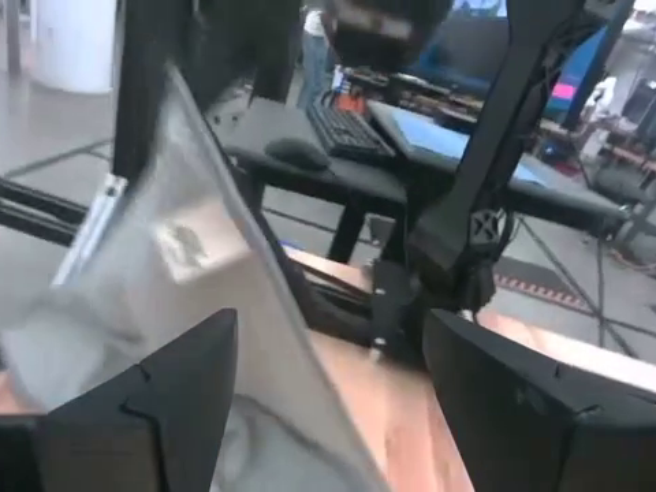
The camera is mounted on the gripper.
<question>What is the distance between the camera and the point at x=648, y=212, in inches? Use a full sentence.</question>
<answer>Measured from the camera, the point at x=648, y=212 is 169.4 inches away.</answer>
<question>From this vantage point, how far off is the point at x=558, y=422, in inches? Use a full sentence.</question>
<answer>From the lens, the point at x=558, y=422 is about 2.5 inches away.</answer>
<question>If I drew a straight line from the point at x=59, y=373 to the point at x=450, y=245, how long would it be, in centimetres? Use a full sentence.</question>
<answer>The segment joining the point at x=59, y=373 and the point at x=450, y=245 has a length of 37.3 centimetres.</answer>
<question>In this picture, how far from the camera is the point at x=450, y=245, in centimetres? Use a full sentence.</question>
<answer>In this image, the depth of the point at x=450, y=245 is roughly 44.9 centimetres.</answer>
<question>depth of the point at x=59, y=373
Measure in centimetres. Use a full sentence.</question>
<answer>In this image, the depth of the point at x=59, y=373 is roughly 34.8 centimetres.</answer>
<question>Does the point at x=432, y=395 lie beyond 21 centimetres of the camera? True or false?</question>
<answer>true</answer>
